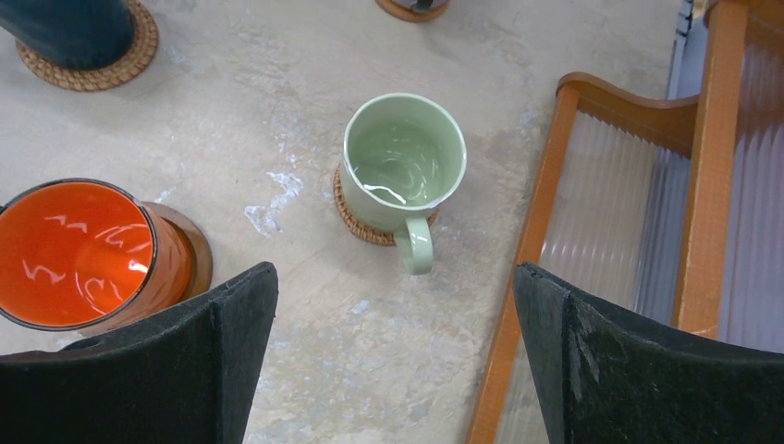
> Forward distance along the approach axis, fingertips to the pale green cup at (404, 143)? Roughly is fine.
7 inches along the approach axis.
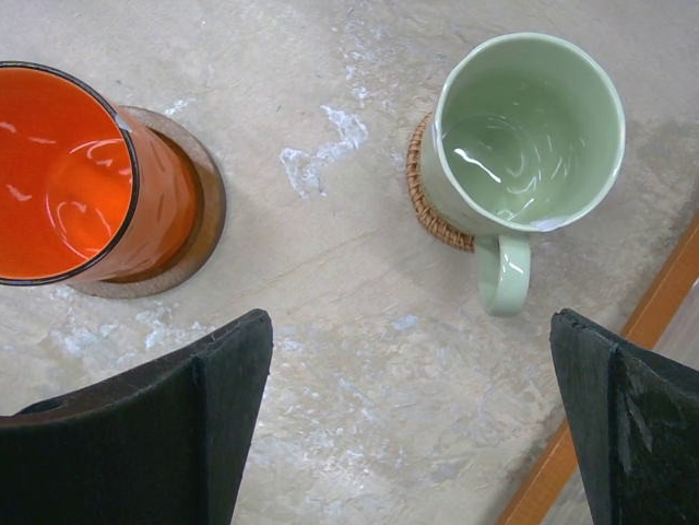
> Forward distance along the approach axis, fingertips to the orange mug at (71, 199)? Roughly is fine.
4 inches along the approach axis.
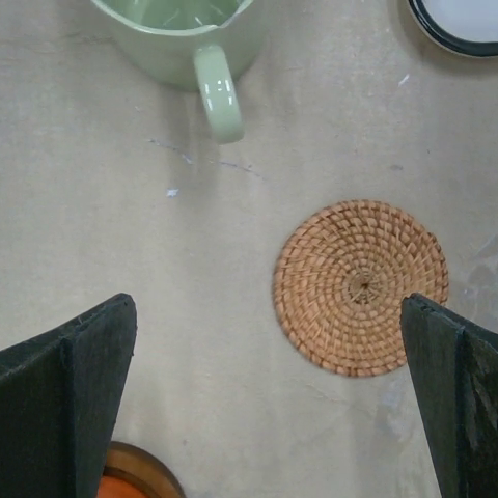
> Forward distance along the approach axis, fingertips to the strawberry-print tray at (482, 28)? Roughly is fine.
8 inches along the approach axis.
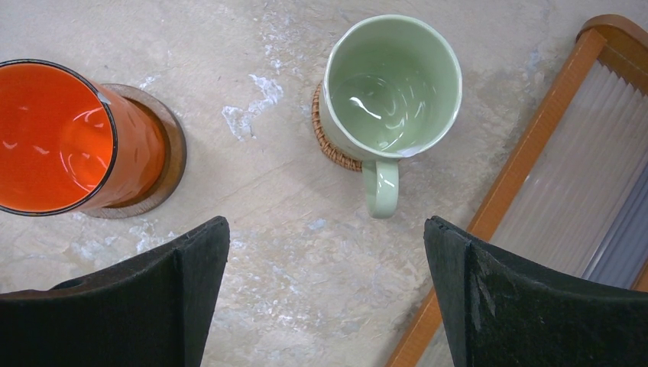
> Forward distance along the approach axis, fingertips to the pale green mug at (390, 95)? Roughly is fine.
6 inches along the approach axis.
